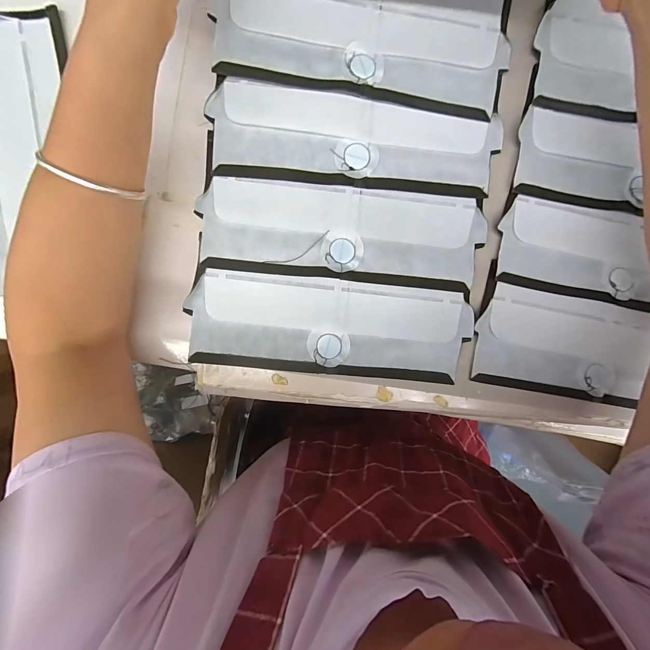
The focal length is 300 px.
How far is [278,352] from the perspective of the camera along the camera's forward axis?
263mm

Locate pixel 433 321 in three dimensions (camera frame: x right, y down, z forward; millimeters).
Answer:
(95, -3, 268)

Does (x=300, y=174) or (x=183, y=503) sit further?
(x=300, y=174)

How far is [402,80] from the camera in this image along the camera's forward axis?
25.2 cm

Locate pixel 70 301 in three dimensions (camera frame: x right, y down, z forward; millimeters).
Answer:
(-179, -16, 215)

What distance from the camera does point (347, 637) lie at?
150 mm

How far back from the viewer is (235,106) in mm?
243

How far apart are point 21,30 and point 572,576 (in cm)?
57.0

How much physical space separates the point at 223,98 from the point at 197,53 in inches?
2.93

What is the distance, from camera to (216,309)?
0.257 metres

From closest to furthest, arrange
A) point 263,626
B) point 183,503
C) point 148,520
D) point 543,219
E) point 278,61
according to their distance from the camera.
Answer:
1. point 263,626
2. point 148,520
3. point 183,503
4. point 278,61
5. point 543,219

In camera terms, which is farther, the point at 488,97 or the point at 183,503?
the point at 488,97

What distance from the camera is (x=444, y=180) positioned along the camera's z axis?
26.1 centimetres

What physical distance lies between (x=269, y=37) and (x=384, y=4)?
9.9 cm

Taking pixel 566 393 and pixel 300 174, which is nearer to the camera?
pixel 300 174

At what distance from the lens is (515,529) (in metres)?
0.217

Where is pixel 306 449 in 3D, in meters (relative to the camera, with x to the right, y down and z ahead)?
(-0.018, 0.120, 0.292)

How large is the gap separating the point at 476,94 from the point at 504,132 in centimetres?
4.0

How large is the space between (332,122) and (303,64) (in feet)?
0.161

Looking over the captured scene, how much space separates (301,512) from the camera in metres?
0.225

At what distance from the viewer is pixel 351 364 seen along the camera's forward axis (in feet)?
0.876

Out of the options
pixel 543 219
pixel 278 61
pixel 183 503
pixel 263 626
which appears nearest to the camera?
pixel 263 626

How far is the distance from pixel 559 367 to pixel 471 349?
0.084 m
